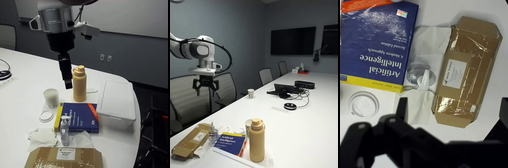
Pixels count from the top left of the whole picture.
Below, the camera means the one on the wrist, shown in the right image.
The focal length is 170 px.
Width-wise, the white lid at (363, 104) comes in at 9 cm.
